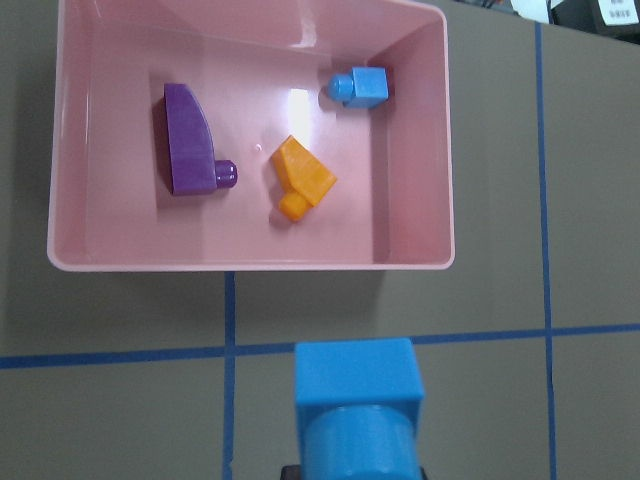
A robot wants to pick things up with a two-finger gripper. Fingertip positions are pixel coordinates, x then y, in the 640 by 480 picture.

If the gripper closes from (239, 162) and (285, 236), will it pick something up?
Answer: No

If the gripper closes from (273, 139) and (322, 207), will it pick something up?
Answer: Yes

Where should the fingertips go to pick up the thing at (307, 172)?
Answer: [[263, 145], [313, 217]]

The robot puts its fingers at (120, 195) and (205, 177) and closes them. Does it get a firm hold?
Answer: No

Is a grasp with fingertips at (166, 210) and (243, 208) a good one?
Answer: No

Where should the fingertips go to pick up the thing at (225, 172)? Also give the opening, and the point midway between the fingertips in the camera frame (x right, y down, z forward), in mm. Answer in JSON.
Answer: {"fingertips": [[155, 145], [219, 144]], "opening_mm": 59, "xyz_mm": [-124, -92, 437]}

